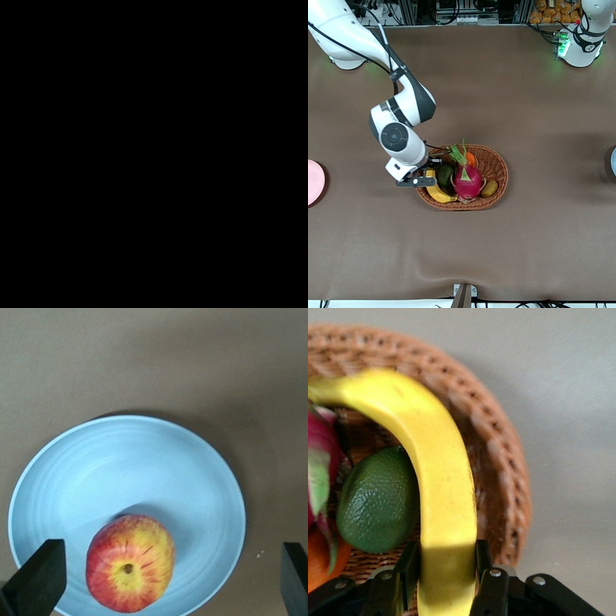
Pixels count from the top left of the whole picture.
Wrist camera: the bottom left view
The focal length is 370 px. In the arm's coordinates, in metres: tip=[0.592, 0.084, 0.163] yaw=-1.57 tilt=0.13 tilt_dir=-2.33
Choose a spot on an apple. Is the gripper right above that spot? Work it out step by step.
Apple: pixel (131, 562)
Spot straight below the gripper: (169, 465)
Gap right in the picture ≈ -0.032 m
Gap up in the picture ≈ -0.060 m
Picture right, in the arm's axes = (cos(yaw), sin(yaw)) = (cos(-1.57), sin(-1.57)) = (0.001, -1.000)
Picture up, in the arm's axes = (-sin(yaw), cos(yaw)) = (1.000, 0.001)
Move = gap right × picture right + gap up × picture up = -0.032 × (0.001, -1.000) + (-0.060) × (1.000, 0.001) = (-0.060, 0.032) m
New position = tip + move = (0.592, 0.084) + (-0.060, 0.032) = (0.532, 0.116) m
Length of the move = √((-0.060)² + 0.032²) = 0.068 m
Lined up (within 0.02 m)? 0.068 ≥ 0.02, so no
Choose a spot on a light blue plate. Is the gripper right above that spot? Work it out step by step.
Light blue plate: pixel (81, 469)
Spot straight below the gripper: (169, 465)
Gap right in the picture ≈ -0.075 m
Gap up in the picture ≈ 0.000 m
Picture right, in the arm's axes = (cos(yaw), sin(yaw)) = (cos(-1.57), sin(-1.57)) = (0.001, -1.000)
Picture up, in the arm's axes = (-sin(yaw), cos(yaw)) = (1.000, 0.001)
Move = gap right × picture right + gap up × picture up = -0.075 × (0.001, -1.000) + 0.000 × (1.000, 0.001) = (0.000, 0.075) m
New position = tip + move = (0.592, 0.084) + (0.000, 0.075) = (0.592, 0.159) m
Length of the move = √(0.000² + 0.075²) = 0.075 m
Lined up (within 0.02 m)? 0.075 ≥ 0.02, so no
